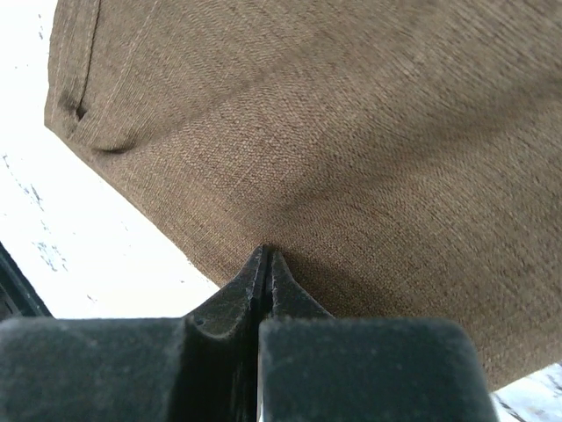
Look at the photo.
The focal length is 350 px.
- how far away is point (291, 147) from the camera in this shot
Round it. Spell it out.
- Thirteen centimetres
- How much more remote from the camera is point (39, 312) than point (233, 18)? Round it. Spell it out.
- Eighteen centimetres
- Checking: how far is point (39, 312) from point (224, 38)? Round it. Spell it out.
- Thirty-two centimetres
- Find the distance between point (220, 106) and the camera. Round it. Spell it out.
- Fourteen centimetres
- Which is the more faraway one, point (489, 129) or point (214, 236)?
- Point (214, 236)
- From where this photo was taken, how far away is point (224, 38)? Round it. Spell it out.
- Fourteen centimetres
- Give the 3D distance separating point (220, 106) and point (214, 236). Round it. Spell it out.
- Six centimetres
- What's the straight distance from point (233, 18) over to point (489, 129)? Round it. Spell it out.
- Ten centimetres
